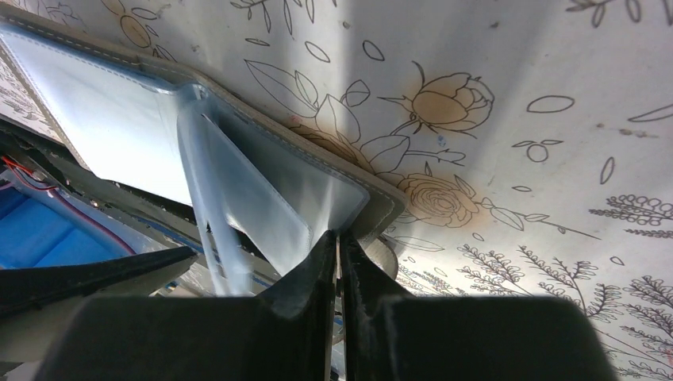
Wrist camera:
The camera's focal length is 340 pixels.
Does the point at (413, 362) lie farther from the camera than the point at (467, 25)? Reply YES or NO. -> NO.
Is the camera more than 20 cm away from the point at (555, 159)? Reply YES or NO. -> NO.
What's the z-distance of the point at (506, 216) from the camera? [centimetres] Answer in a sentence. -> Along the camera's viewing axis, the point at (506, 216) is 10.2 cm out.
